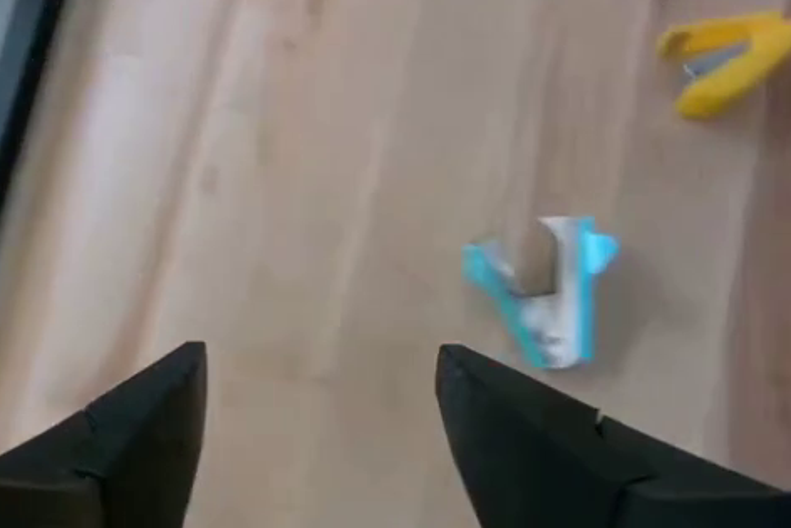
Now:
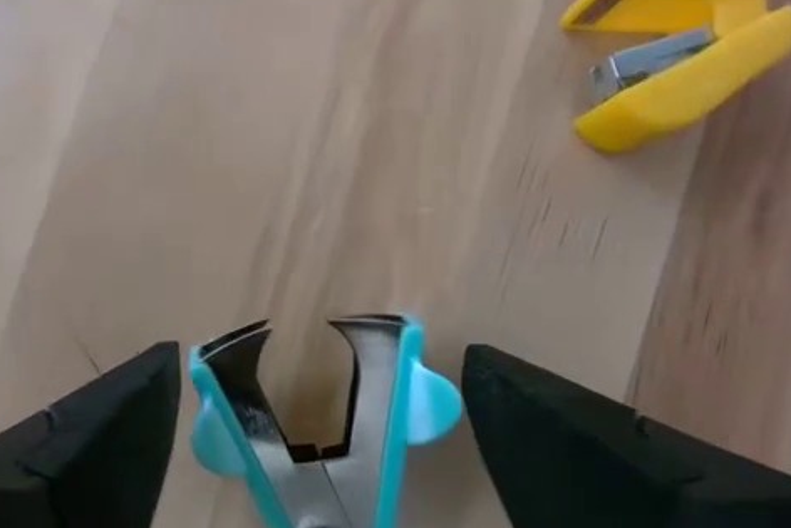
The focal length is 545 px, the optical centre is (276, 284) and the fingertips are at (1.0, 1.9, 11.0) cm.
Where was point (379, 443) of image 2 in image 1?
[572, 281]
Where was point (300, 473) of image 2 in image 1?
[532, 304]
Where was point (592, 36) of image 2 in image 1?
[677, 56]
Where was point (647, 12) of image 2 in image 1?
[707, 38]
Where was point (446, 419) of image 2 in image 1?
[609, 256]
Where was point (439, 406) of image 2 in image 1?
[605, 252]
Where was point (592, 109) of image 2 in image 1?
[681, 96]
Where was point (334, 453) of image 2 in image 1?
[549, 294]
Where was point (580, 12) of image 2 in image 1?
[666, 45]
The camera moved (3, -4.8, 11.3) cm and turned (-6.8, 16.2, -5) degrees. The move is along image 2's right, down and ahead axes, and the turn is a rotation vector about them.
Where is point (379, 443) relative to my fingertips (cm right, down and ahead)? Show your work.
Same point in image 1: (572, 281)
Lens distortion: small
Without the rotation = (572, 281) rotated by (6.8, -16.2, 5) degrees = (398, 236)
Disparity in y = 236 - 443 = -207 px
Pixels from centre = 236 - 284 = -48 px
Depth = (focal length · move down - pixels from centre · move ahead) / disparity = (545 · (-4.8) - (-48) · 11.3) / (-207) = (-2616 - (-542.4)) / (-207) = -2073.6 / (-207) = 10.0 cm
Right of the camera = (x - centre x) · depth / focal length = (379 - 276) · 10.0 / 545 = 1.9 cm
Down from the camera = (y - centre y) · depth / focal length = (443 - 284) · 10.0 / 545 = 2.9 cm
Offset = (right, down, depth) - fingertips = (1.9, 2.9, 10.0) - (1.0, 1.9, 11.0) = (0.9, 1.0, -1.0) cm
Would closing now pinch that exact spot? yes
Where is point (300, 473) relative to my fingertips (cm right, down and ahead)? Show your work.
Same point in image 1: (532, 304)
Lens distortion: small
Without the rotation = (532, 304) rotated by (6.8, -16.2, 5) degrees = (362, 254)
Disparity in y = 254 - 473 = -219 px
Pixels from centre = 254 - 284 = -30 px
Depth = (focal length · move down - pixels from centre · move ahead) / disparity = (545 · (-4.8) - (-30) · 11.3) / (-219) = (-2616 - (-339)) / (-219) = -2277 / (-219) = 10.4 cm
Right of the camera = (x - centre x) · depth / focal length = (300 - 276) · 10.4 / 545 = 0.5 cm
Down from the camera = (y - centre y) · depth / focal length = (473 - 284) · 10.4 / 545 = 3.6 cm
Offset = (right, down, depth) - fingertips = (0.5, 3.6, 10.4) - (1.0, 1.9, 11.0) = (-0.5, 1.7, -0.6) cm
Would closing now pinch that exact spot? maybe
